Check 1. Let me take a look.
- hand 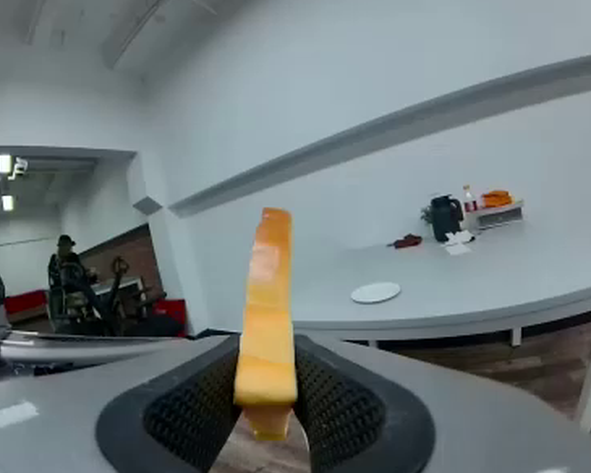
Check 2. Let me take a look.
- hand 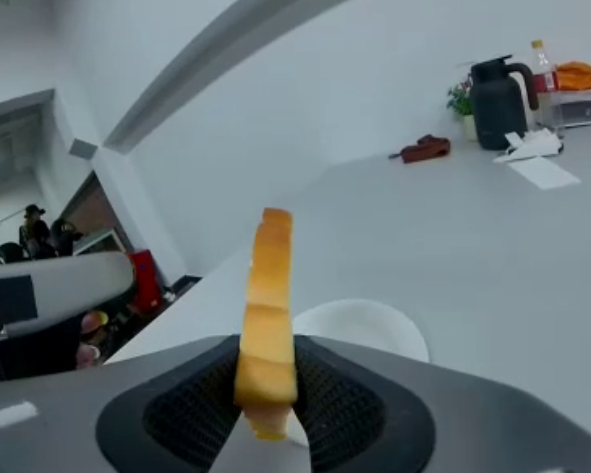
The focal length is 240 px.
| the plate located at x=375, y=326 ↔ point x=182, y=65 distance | 130 cm |
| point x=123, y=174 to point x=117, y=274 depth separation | 152 cm |
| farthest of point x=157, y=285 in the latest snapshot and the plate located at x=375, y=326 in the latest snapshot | Point x=157, y=285 in the latest snapshot |
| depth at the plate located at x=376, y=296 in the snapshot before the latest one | 73 cm |
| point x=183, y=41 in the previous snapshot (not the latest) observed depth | 176 cm |
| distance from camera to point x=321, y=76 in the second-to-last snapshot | 130 cm |
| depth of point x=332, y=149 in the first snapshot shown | 151 cm |
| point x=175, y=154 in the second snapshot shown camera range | 135 cm |
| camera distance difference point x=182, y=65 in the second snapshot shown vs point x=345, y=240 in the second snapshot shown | 52 cm |
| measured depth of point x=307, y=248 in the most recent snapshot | 44 cm |
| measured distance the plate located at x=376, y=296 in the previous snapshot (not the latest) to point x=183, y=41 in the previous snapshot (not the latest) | 263 cm |
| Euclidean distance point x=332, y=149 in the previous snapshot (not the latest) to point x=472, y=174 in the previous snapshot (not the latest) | 83 cm |
